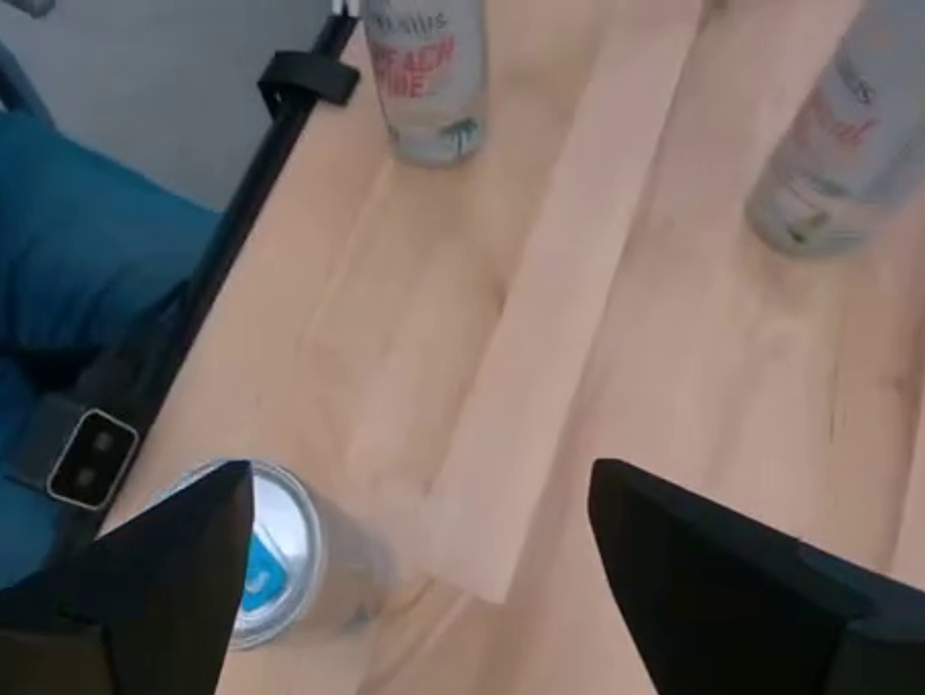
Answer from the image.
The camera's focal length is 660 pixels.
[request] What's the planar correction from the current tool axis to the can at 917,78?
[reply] Move 16.9 centimeters right and 6.9 centimeters up.
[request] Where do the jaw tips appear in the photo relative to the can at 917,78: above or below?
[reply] In the photo, the jaw tips are below the can at 917,78.
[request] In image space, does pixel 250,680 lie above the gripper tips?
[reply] No.
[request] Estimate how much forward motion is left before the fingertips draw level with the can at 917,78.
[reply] Estimated 14.0 centimeters.
